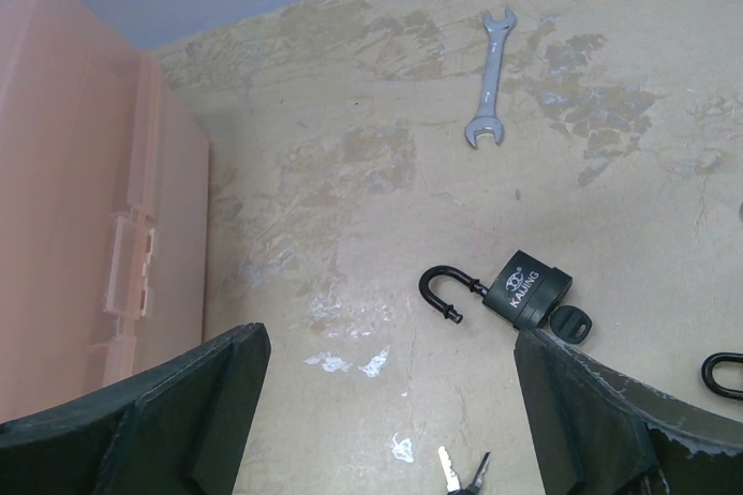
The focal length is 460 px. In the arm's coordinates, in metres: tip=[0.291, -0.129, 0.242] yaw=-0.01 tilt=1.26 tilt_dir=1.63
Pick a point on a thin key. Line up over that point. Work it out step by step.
Thin key: at (454, 486)
Spot straight below the gripper: (465, 409)
Error right in the picture ≈ -0.010 m
Error up in the picture ≈ -0.053 m
Picture right, in the arm's axes = (cos(yaw), sin(yaw)) = (cos(-0.01), sin(-0.01)) = (1.000, -0.010)
Picture up, in the arm's axes = (-sin(yaw), cos(yaw)) = (0.010, 1.000)
Move = error right × picture right + error up × picture up = -0.010 × (1.000, -0.010) + (-0.053) × (0.010, 1.000) = (-0.011, -0.053) m
Target = tip + move = (0.291, -0.129) + (-0.011, -0.053) = (0.280, -0.182) m
Distance to move = √((-0.011)² + (-0.053)²) = 0.054 m
Already lined up (within 0.02 m)? 0.054 ≥ 0.02, so no
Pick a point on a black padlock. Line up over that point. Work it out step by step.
Black padlock: at (530, 288)
Spot straight below the gripper: (465, 409)
Error right in the picture ≈ 0.056 m
Error up in the picture ≈ 0.085 m
Picture right, in the arm's axes = (cos(yaw), sin(yaw)) = (cos(-0.01), sin(-0.01)) = (1.000, -0.010)
Picture up, in the arm's axes = (-sin(yaw), cos(yaw)) = (0.010, 1.000)
Move = error right × picture right + error up × picture up = 0.056 × (1.000, -0.010) + 0.085 × (0.010, 1.000) = (0.057, 0.084) m
Target = tip + move = (0.291, -0.129) + (0.057, 0.084) = (0.348, -0.045) m
Distance to move = √(0.057² + 0.084²) = 0.102 m
Already lined up (within 0.02 m)? 0.102 ≥ 0.02, so no
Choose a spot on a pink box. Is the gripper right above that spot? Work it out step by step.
Pink box: at (82, 145)
Spot straight below the gripper: (465, 409)
Error right in the picture ≈ -0.237 m
Error up in the picture ≈ 0.159 m
Picture right, in the arm's axes = (cos(yaw), sin(yaw)) = (cos(-0.01), sin(-0.01)) = (1.000, -0.010)
Picture up, in the arm's axes = (-sin(yaw), cos(yaw)) = (0.010, 1.000)
Move = error right × picture right + error up × picture up = -0.237 × (1.000, -0.010) + 0.159 × (0.010, 1.000) = (-0.235, 0.161) m
Target = tip + move = (0.291, -0.129) + (-0.235, 0.161) = (0.056, 0.032) m
Distance to move = √((-0.235)² + 0.161²) = 0.285 m
Lined up (within 0.02 m)? 0.285 ≥ 0.02, so no
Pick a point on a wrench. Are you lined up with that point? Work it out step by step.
Wrench: at (486, 123)
Spot straight below the gripper: (465, 409)
Error right in the picture ≈ 0.032 m
Error up in the picture ≈ 0.258 m
Picture right, in the arm's axes = (cos(yaw), sin(yaw)) = (cos(-0.01), sin(-0.01)) = (1.000, -0.010)
Picture up, in the arm's axes = (-sin(yaw), cos(yaw)) = (0.010, 1.000)
Move = error right × picture right + error up × picture up = 0.032 × (1.000, -0.010) + 0.258 × (0.010, 1.000) = (0.035, 0.258) m
Target = tip + move = (0.291, -0.129) + (0.035, 0.258) = (0.326, 0.129) m
Distance to move = √(0.035² + 0.258²) = 0.260 m
Lined up (within 0.02 m)? 0.260 ≥ 0.02, so no
